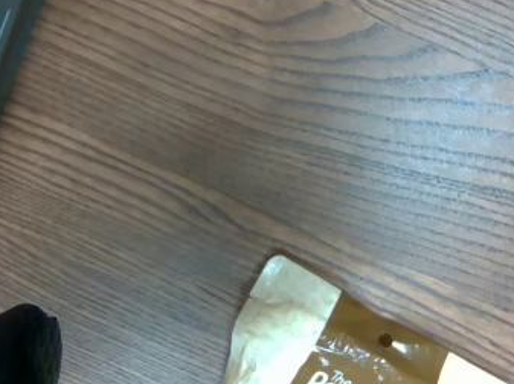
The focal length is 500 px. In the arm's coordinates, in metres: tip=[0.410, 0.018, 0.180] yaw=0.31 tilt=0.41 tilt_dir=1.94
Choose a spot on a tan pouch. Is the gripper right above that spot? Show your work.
Tan pouch: pixel (333, 371)
Spot straight below the gripper: (297, 204)
Gap right in the image ≈ 0.021 m
Gap up in the image ≈ -0.089 m
Image right, in the arm's axes = (cos(yaw), sin(yaw)) = (cos(0.31), sin(0.31)) = (0.952, 0.305)
Image up, in the arm's axes = (-sin(yaw), cos(yaw)) = (-0.305, 0.952)
Move = gap right × image right + gap up × image up = 0.021 × (0.952, 0.305) + (-0.089) × (-0.305, 0.952) = (0.047, -0.078) m
New position = tip + move = (0.410, 0.018) + (0.047, -0.078) = (0.457, -0.060) m
Distance to move = √(0.047² + (-0.078)²) = 0.091 m
Lined up (within 0.02 m)? 0.091 ≥ 0.02, so no
